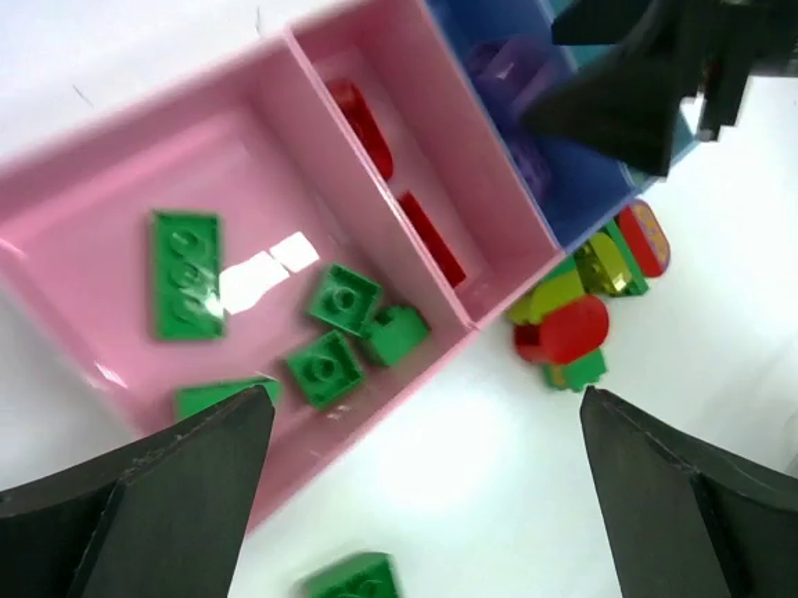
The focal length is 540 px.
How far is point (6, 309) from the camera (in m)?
0.247
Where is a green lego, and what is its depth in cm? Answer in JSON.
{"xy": [349, 594], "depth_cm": 30.1}
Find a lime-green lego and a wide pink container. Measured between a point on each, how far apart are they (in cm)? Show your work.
Lime-green lego: pixel (398, 328), depth ~ 30.3 cm
Wide pink container: pixel (251, 144), depth ~ 29.5 cm
Difference across the image ~ 12.8 cm
Depth difference = 30.3 - 29.5 = 0.8 cm
Total distance = sqrt(difference across the image**2 + depth difference**2) = sqrt(12.8**2 + 0.8**2) = 12.8 cm
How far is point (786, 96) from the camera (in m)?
0.544
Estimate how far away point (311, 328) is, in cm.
30.9
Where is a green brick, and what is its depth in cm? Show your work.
Location: (324, 367)
Edge pixels: (300, 385), (354, 354)
Apparent span = sqrt((354 - 300)**2 + (385 - 354)**2) = 62 px
True span ~ 3.3 cm
Distance from the camera = focal length * true span / apparent span = 540 * 3.3 / 62 = 28.7 cm
